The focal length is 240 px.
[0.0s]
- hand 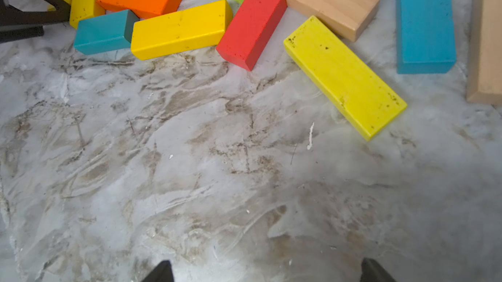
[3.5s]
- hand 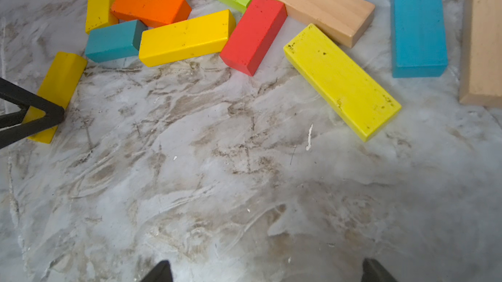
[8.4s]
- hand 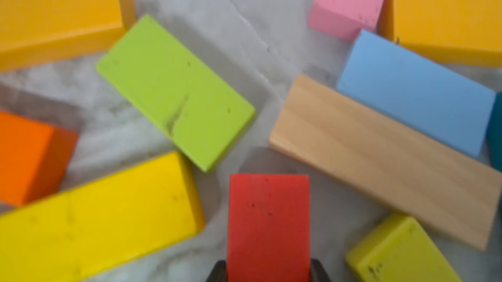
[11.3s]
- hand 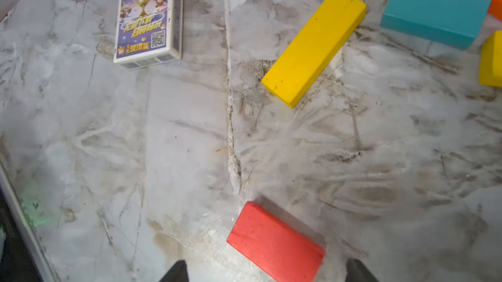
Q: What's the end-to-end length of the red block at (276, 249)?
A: 2.3 in.
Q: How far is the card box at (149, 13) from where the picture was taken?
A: 9.0 in.
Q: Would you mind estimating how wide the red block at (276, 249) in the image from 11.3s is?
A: 1.2 in.
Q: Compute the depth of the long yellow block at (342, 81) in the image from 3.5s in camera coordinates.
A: 6.6 in.
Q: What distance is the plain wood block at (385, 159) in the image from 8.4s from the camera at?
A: 3.7 in.
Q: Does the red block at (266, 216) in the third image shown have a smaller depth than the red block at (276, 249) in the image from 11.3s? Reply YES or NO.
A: YES.
